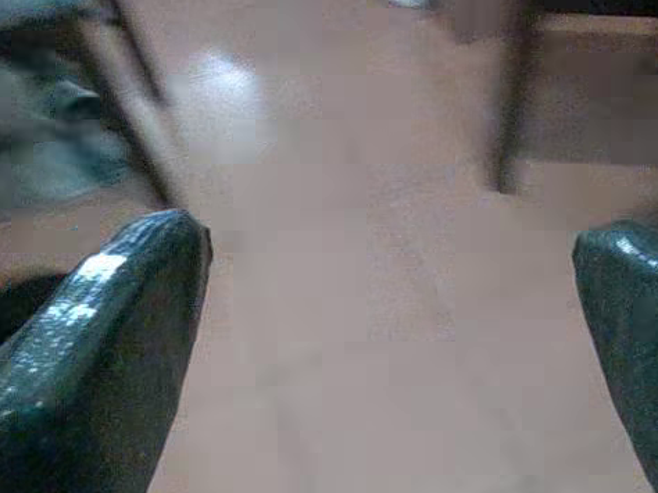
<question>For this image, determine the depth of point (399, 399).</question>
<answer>81 centimeters</answer>
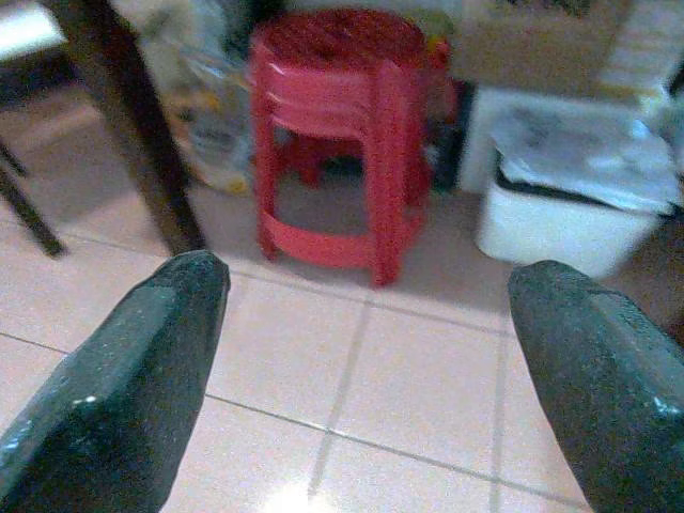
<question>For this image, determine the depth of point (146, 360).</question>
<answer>6 centimeters</answer>
